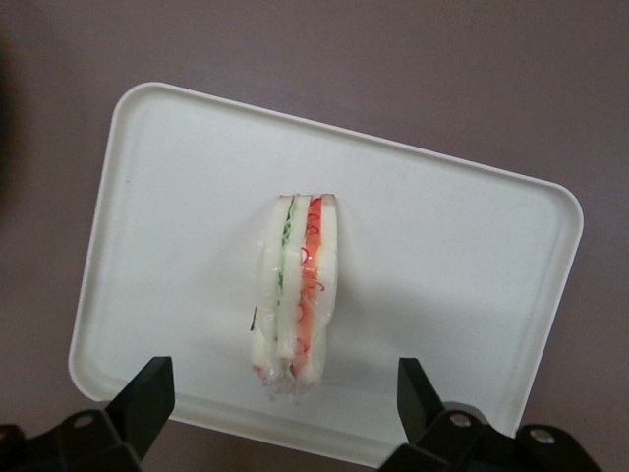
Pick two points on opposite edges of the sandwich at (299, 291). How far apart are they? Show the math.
Real span ≈ 5.0 cm
Edges: (259, 286), (335, 297)
Span in the image = √((335 − 259)² + (297 − 286)²) = 77 px
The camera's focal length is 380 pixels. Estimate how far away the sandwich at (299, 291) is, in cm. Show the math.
Distance = focal length × real span ÷ span in the image = 380 × 5.0 ÷ 77 = 24.7 cm
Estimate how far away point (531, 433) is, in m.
0.10
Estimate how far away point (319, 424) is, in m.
0.33
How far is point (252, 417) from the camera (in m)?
0.33
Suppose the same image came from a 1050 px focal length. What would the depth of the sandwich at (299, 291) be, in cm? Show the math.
Distance = focal length × real span ÷ span in the image = 1050 × 5.0 ÷ 77 = 68.2 cm
